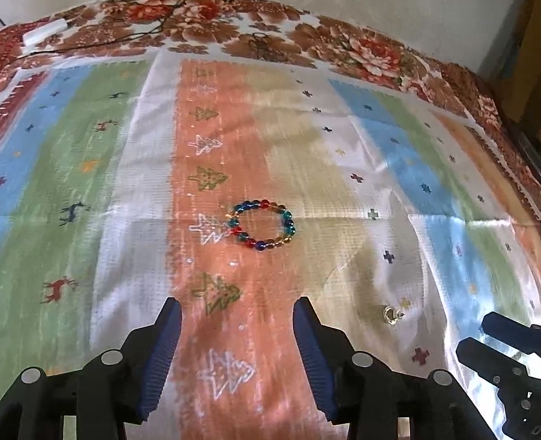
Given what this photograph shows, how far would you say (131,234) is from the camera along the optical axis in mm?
244

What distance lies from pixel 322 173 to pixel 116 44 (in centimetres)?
57.6

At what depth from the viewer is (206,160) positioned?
1.086ft

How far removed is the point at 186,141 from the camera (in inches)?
13.60

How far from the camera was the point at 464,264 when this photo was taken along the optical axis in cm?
32.9

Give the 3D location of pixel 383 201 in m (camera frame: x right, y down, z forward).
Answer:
(0.149, -0.025, 0.355)

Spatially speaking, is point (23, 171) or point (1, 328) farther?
point (23, 171)

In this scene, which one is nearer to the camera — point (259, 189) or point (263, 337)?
point (263, 337)

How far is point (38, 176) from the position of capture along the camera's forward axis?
0.830 feet

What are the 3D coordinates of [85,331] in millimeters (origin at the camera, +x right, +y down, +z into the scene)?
(-143, 87, 177)

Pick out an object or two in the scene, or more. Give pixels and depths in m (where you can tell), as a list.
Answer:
- striped cloth (46, 188): 0.246 m
- small gold ring (392, 315)
- multicoloured bead bracelet (262, 225)
- white plug strip (44, 31): 0.488 m

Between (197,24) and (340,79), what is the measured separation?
400mm

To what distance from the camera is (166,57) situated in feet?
1.624

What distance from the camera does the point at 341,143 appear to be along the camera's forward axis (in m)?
0.421

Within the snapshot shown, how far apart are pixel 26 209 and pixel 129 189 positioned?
0.125m

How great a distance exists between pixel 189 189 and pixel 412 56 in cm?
93.9

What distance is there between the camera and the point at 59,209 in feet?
0.771

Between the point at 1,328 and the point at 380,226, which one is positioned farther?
the point at 380,226
